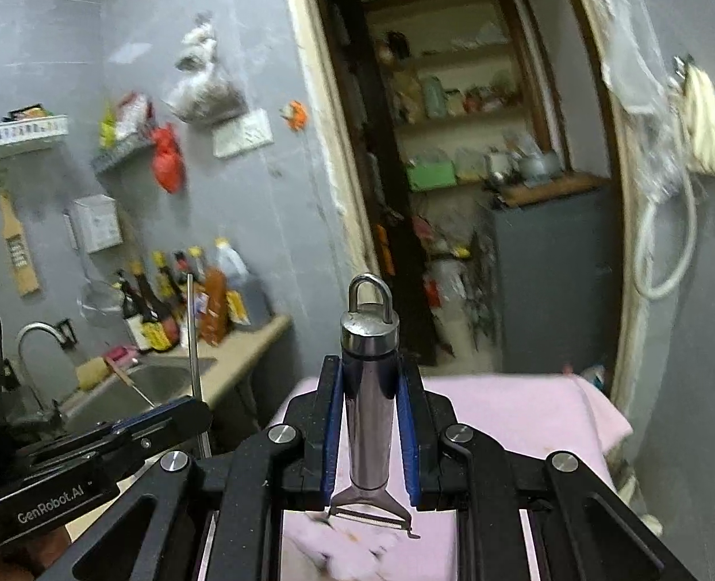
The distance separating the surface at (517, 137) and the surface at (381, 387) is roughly 203.9 centimetres.
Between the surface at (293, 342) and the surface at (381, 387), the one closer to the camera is the surface at (381, 387).
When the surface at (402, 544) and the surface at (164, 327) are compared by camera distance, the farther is the surface at (164, 327).
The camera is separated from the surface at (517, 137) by 171.4 centimetres.
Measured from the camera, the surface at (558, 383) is 45.1 centimetres away.
